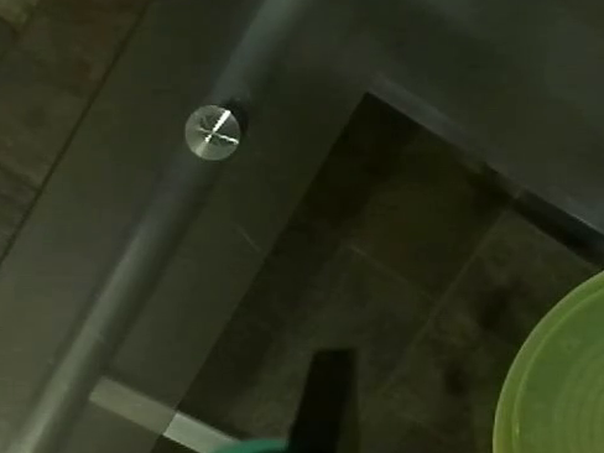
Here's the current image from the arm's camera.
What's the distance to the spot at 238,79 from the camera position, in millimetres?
Approx. 425 millimetres.

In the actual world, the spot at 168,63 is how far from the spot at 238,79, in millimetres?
Approx. 31 millimetres.

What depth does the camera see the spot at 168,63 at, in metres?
Approx. 0.424 metres.

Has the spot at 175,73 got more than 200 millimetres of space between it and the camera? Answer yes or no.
Yes.

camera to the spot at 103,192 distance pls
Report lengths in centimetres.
Approx. 43.4 centimetres.

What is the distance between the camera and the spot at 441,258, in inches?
Approx. 17.3 inches.

